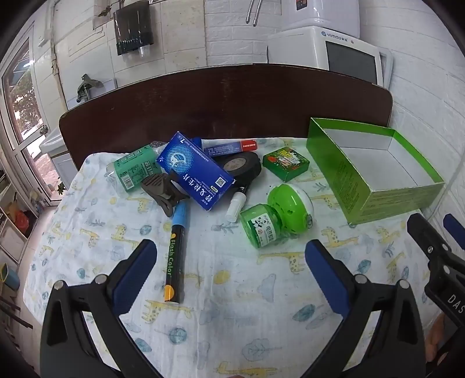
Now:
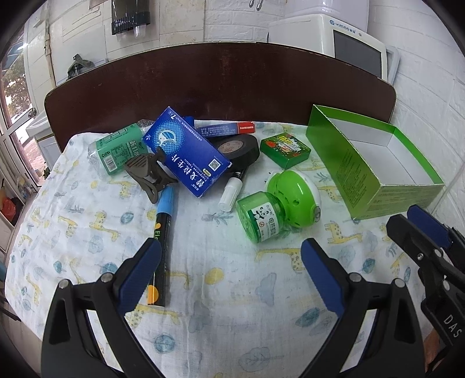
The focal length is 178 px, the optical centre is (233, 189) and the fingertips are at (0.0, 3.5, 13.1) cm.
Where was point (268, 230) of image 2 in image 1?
[266, 237]
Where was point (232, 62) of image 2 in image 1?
[233, 84]
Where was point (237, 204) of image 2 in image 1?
[240, 215]
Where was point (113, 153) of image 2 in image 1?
[130, 173]
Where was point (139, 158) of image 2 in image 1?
[154, 177]
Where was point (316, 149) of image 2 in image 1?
[316, 159]
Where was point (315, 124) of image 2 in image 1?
[314, 136]
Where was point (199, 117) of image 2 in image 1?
[206, 137]
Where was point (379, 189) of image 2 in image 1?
[370, 195]
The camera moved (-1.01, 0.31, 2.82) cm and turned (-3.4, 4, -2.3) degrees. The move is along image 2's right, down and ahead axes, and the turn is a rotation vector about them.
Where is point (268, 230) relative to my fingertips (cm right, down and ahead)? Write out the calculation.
In image 1: (266, 237)
Lens distortion: small
Corrected for the turn = (266, 237) rotated by (3.4, -4, 2.3) degrees = (251, 226)
Disparity in x = 251 − 268 = -17 px
Pixels from centre = 251 − 233 = 18 px
Depth = (focal length × move right − pixels from centre × move ahead) ÷ disparity = (178 × (-1.01) − 18 × 2.82) ÷ (-17) = (-179.78 − 50.76) ÷ (-17) = -230.54 ÷ (-17) = 13.6 cm
Right of the camera = (x − centre x) × depth ÷ focal length = (268 − 233) × 13.6 ÷ 178 = 2.7 cm
Down from the camera = (y − centre y) × depth ÷ focal length = (230 − 189) × 13.6 ÷ 178 = 3.1 cm
From the fingertips = (right, down, depth) − fingertips = (2.7, 3.1, 13.6) − (0.0, 3.5, 13.1) = (2.7, -0.4, 0.5) cm
Between the fingers? maybe
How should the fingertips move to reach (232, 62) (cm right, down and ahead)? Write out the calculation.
In image 1: (233, 84)
Lens distortion: too large to triangulate
Depth by eye ≈ 22.4 cm
Right of the camera ≈ -0.2 cm
Down from the camera ≈ -19.7 cm
From the fingertips = (right, down, depth) − fingertips = (-0.2, -19.7, 22.4) − (0.0, 3.5, 13.1) = (-0.2, -23.2, 9.3) cm
Between the fingers? no
